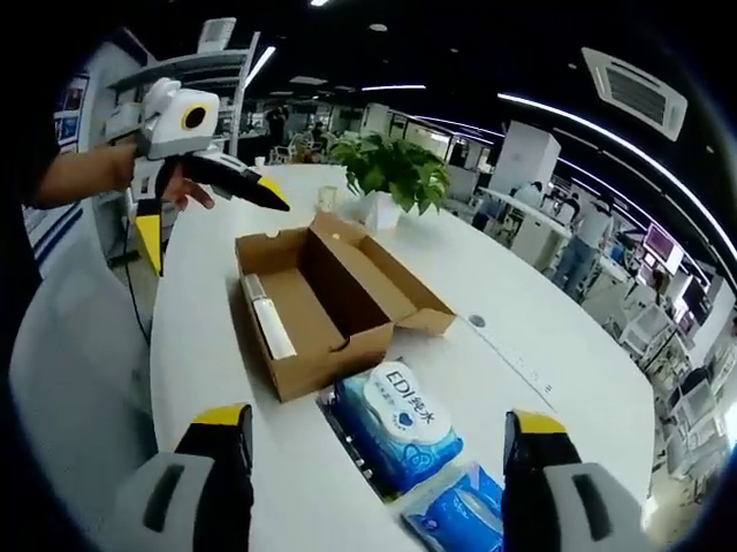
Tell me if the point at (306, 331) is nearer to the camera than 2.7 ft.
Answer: Yes.
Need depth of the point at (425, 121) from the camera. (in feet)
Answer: 16
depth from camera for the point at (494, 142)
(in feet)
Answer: 15
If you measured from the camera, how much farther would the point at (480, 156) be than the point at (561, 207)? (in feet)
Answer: 4
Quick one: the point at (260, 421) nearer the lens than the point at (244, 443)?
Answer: No.
